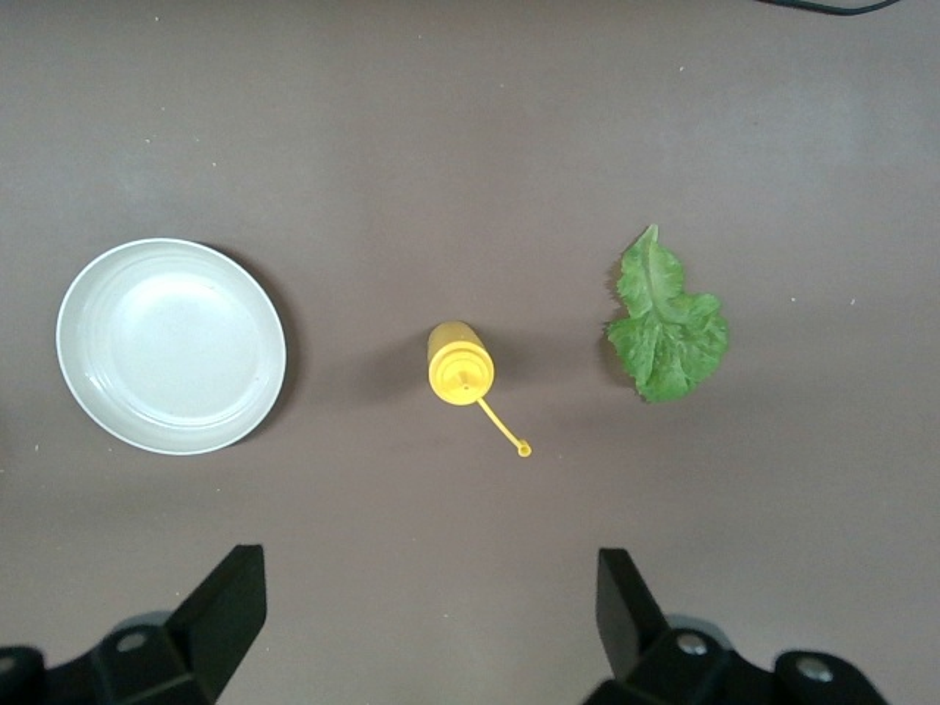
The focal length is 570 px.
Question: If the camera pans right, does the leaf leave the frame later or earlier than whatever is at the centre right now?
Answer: Later.

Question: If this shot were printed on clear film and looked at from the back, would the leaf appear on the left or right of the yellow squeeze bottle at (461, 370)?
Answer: Left.

